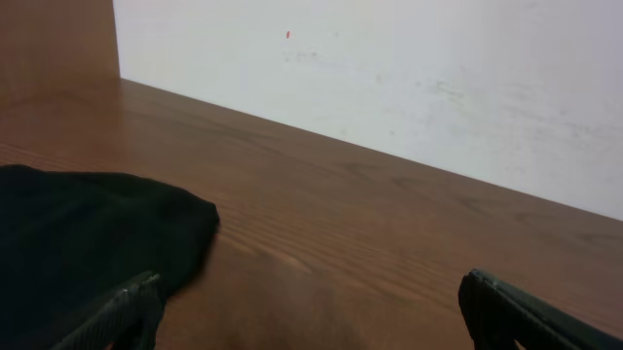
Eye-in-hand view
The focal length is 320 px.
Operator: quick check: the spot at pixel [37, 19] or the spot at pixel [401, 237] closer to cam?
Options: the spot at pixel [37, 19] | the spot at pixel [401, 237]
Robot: the spot at pixel [401, 237]
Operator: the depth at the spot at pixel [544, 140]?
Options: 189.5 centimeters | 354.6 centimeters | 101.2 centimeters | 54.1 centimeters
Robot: 54.1 centimeters
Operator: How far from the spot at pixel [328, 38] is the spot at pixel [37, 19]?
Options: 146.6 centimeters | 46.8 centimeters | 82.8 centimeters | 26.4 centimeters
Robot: 46.8 centimeters
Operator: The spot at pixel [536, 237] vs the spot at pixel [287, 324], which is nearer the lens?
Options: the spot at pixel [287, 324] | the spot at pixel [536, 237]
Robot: the spot at pixel [287, 324]
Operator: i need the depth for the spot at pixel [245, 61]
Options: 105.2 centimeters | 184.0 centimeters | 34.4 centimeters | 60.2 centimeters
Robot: 60.2 centimeters
